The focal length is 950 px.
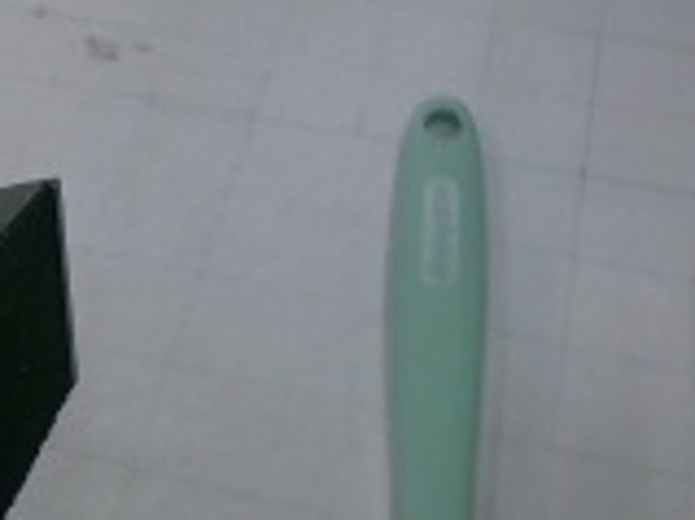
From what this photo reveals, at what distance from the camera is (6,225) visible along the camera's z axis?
0.086 m

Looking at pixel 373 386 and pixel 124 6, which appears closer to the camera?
pixel 373 386

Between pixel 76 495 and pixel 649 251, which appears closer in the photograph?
pixel 76 495

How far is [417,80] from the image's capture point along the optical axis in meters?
0.212

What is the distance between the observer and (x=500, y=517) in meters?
0.168

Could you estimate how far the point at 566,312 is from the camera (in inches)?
7.32

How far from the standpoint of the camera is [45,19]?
223mm

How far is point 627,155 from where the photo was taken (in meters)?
0.202

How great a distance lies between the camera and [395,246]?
0.193 metres

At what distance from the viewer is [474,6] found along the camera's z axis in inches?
8.74

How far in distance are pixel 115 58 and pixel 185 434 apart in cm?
9.2

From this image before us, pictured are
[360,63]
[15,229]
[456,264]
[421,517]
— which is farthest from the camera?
[360,63]

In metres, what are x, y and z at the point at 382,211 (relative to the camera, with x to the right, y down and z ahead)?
(0.007, -0.010, 0.197)

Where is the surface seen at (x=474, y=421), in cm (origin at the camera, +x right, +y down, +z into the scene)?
(2.3, 2.9, 17.6)

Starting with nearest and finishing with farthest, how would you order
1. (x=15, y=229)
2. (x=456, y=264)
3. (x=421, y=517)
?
1. (x=15, y=229)
2. (x=421, y=517)
3. (x=456, y=264)

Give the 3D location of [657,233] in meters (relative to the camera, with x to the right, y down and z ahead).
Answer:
(0.063, -0.006, 0.193)

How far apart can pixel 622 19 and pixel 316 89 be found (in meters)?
0.074

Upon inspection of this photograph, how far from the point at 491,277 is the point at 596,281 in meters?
0.021

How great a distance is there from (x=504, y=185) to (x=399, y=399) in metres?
0.052

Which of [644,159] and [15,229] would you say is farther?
[644,159]

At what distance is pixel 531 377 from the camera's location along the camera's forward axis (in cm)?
18.0

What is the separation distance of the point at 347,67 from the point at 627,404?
0.310 feet
